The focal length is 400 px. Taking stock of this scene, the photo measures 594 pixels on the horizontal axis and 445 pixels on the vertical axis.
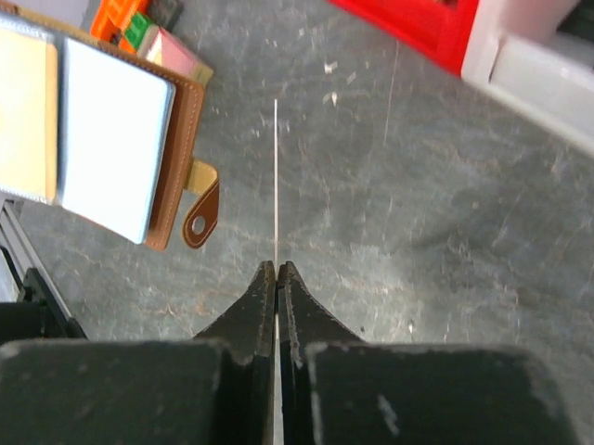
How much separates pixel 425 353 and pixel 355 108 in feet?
0.825

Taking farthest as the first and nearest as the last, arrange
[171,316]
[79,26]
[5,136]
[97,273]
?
1. [79,26]
2. [97,273]
3. [171,316]
4. [5,136]

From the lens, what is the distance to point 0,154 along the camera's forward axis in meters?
0.212

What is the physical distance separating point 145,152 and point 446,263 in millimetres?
167

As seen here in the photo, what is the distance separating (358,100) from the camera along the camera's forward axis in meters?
0.267

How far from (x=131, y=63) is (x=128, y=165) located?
49 mm

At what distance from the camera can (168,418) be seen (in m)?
0.030

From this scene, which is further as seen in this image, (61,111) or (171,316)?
(171,316)

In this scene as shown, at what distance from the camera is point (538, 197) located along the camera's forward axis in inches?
7.76

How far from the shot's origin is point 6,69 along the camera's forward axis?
0.628 feet

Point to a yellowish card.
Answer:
[19,111]

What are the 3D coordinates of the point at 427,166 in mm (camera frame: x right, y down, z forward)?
(75, -32, 233)

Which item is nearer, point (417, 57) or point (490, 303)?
point (490, 303)

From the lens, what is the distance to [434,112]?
23.5 cm

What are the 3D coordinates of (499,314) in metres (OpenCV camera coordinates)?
(0.100, 0.045, 0.200)

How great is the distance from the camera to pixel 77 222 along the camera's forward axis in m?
0.500

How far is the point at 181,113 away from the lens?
7.45 inches

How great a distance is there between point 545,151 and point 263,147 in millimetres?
190
